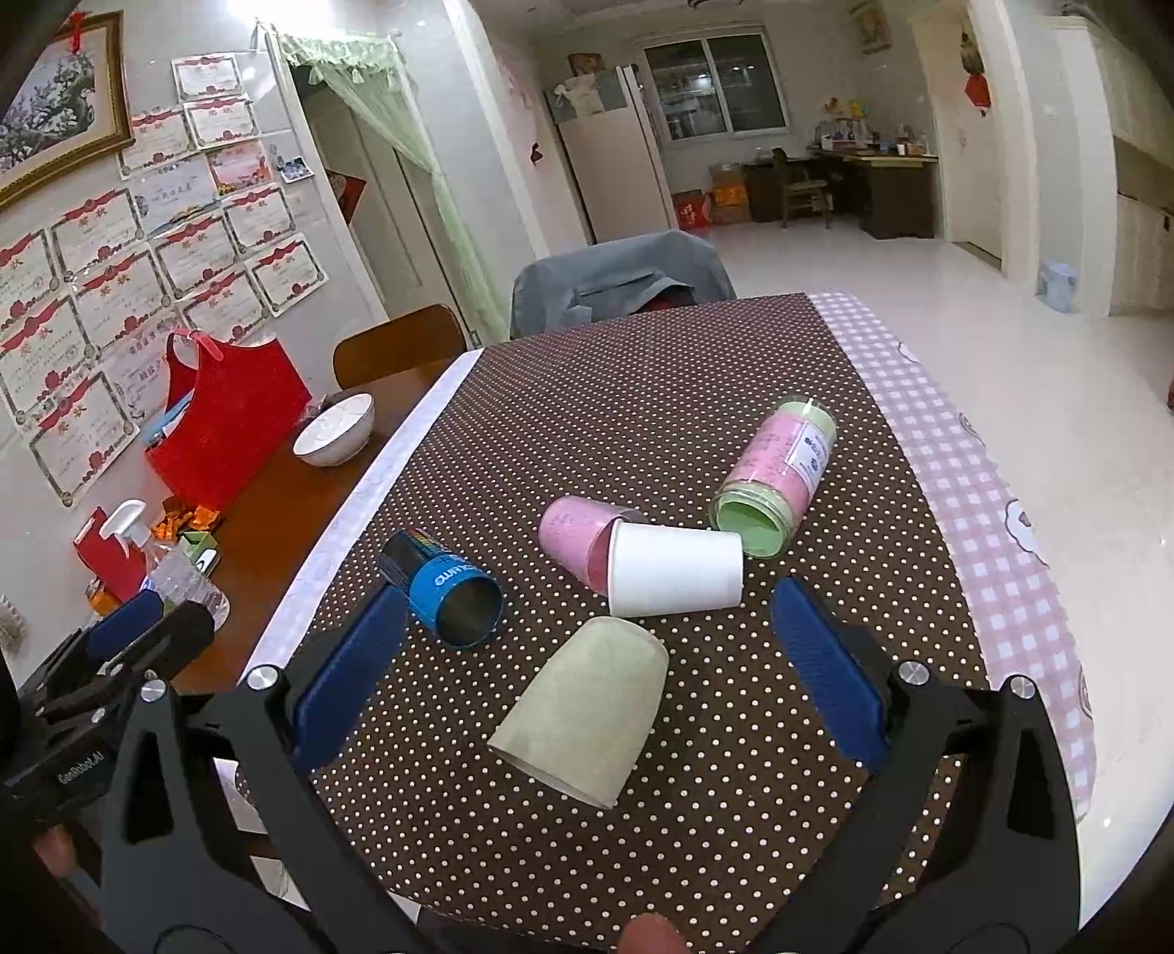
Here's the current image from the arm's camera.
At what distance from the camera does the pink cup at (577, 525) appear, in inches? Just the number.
13.1
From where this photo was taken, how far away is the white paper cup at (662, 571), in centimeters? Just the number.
28.3
